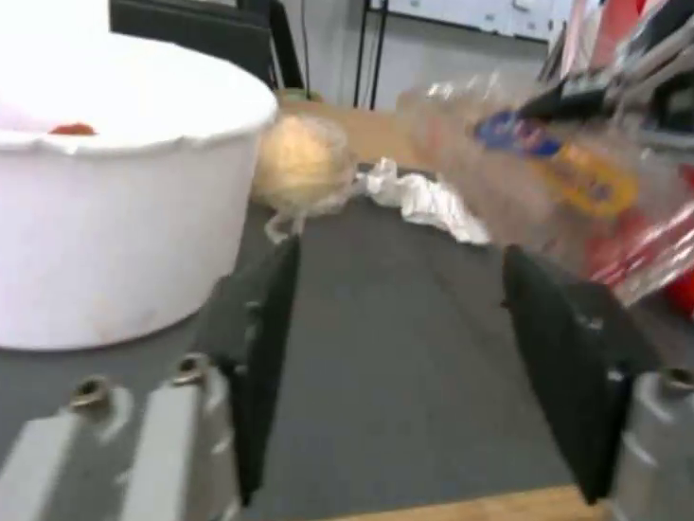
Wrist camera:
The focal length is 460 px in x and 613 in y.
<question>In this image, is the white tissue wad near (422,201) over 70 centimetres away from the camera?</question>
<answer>no</answer>
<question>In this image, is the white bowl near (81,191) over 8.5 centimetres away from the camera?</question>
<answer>yes</answer>
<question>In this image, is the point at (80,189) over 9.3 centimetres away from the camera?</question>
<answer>yes</answer>
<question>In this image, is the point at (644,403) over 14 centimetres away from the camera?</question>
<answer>no</answer>
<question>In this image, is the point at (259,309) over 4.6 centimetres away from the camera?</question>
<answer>yes</answer>
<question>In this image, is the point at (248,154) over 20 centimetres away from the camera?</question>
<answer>yes</answer>
